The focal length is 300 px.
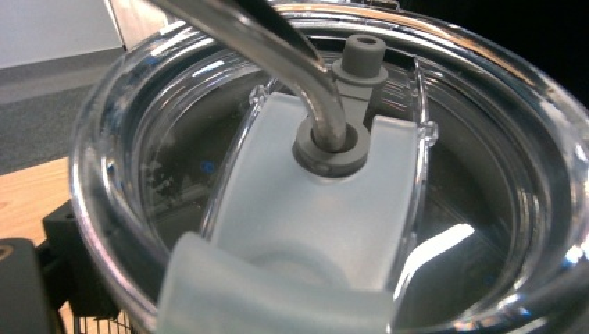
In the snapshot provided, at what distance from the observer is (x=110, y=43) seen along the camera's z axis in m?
1.452

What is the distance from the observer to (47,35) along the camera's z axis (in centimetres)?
130.5

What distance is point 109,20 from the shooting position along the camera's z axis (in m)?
1.383

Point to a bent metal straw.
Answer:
[285, 67]

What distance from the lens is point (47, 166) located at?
31.3 cm

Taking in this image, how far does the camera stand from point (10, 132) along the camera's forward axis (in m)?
1.164

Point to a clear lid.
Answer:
(486, 105)

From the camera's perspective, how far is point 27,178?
11.89 inches

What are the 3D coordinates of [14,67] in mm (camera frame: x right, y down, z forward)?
(-1242, -442, 1330)

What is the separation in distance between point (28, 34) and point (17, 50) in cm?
9.6

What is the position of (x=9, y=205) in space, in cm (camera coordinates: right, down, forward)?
(-26.9, 3.6, 28.2)

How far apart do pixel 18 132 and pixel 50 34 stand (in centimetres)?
47.0

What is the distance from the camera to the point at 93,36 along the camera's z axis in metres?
1.395

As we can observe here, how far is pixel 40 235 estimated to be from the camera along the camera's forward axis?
265mm
